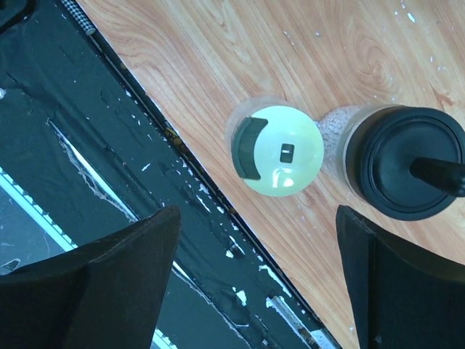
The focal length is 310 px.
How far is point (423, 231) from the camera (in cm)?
29.3
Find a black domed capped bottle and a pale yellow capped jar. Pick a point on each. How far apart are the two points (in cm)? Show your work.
Black domed capped bottle: pixel (408, 163), depth ≈ 16.1 cm
Pale yellow capped jar: pixel (277, 150), depth ≈ 15.7 cm
Difference in the image plane ≈ 6.8 cm
Depth difference = 16.1 - 15.7 = 0.4 cm
Straight-line distance = √(difference in the image plane² + depth difference²) = √(6.8² + 0.4²) = 6.8 cm
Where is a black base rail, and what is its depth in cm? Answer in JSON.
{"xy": [51, 109], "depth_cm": 24.1}
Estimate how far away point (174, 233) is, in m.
0.143
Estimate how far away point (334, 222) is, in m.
0.283
